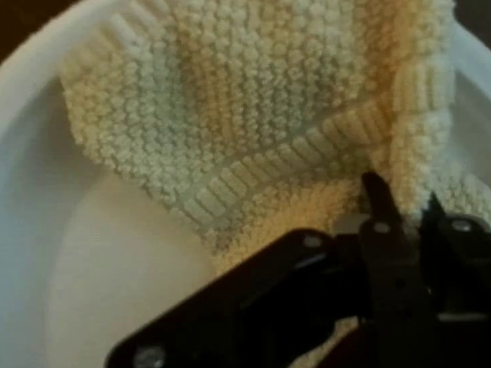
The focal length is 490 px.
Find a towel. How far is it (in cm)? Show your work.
Position in the image: (258, 84)
Edge pixels: (67, 108), (450, 61)
Size in pixels = √((450 - 67)² + (108 - 61)²) = 386 px
Actual size ≈ 11.6 cm
Distance from the camera = focal length · actual size / size in pixels = 490 · 11.6 / 386 = 14.7 cm
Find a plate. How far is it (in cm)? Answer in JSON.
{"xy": [22, 329], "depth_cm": 18.0}
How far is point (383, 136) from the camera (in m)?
0.158
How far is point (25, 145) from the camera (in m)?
0.165
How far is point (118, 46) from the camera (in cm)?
14.6
